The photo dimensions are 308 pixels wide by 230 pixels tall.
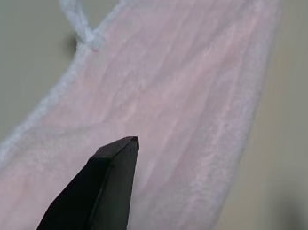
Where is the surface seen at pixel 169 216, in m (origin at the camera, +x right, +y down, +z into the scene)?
(0.008, 0.046, 0.161)

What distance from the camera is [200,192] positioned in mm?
166

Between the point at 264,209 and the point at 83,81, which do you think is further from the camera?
the point at 83,81

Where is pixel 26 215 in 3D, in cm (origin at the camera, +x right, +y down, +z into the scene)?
(-5.8, 4.7, 17.2)

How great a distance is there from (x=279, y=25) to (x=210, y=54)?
2.42 inches

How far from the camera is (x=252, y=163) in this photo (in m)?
0.173

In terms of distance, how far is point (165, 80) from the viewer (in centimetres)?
21.1

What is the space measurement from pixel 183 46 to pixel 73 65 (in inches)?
2.80

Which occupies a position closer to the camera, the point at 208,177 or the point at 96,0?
the point at 208,177

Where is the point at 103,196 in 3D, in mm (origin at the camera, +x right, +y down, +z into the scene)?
(-12, 19, 85)

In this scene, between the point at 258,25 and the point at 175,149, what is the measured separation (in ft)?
0.391

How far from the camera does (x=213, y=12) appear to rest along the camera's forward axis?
252 mm

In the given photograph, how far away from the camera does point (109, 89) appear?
0.212m

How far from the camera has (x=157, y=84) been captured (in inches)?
8.24

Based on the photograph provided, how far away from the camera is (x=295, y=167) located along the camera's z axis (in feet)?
0.553

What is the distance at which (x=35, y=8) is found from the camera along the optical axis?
0.283m

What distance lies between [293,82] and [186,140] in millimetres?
78

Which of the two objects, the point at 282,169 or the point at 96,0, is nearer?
the point at 282,169

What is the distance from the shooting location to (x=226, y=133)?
0.186m

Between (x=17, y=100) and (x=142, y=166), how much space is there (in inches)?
3.62
